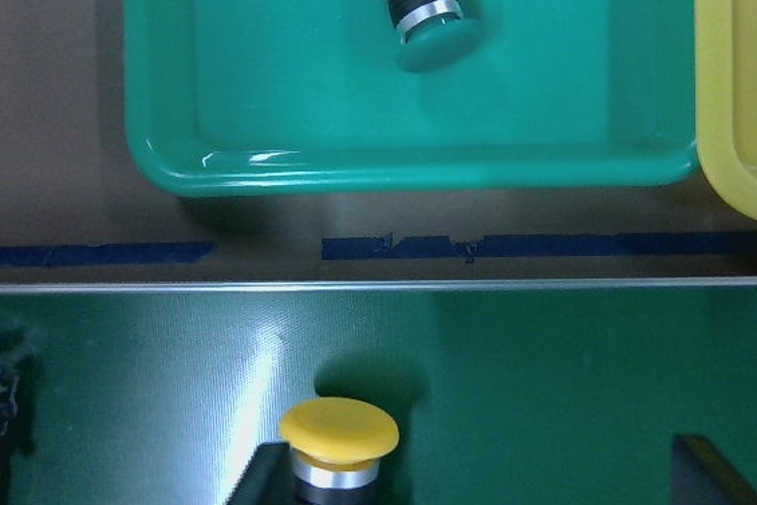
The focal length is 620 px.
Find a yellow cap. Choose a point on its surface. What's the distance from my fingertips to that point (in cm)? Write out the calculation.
Where the fingertips would meet: pixel (477, 452), depth ≈ 16.0 cm
Yellow cap: pixel (331, 429), depth ≈ 20.1 cm
Ahead = object depth − fingertip depth = 20.1 − 16.0 = 4.1 cm
Right of the fingertips ≈ -4.4 cm
Down from the fingertips ≈ 0.7 cm
Total distance = √(ahead² + right² + down²) = √(4.1² + (-4.4)² + 0.7²) = 6.1 cm
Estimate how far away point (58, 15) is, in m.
0.294
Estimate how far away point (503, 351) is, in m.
0.213
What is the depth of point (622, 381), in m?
0.211
